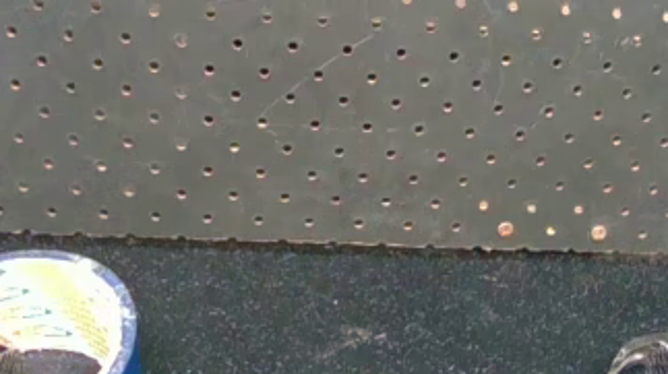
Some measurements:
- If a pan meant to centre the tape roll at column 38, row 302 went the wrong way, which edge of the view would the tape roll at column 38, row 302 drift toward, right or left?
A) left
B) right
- A)
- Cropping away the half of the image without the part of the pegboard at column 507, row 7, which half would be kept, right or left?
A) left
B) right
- B)
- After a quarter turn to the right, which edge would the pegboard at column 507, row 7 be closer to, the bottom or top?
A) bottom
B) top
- A)
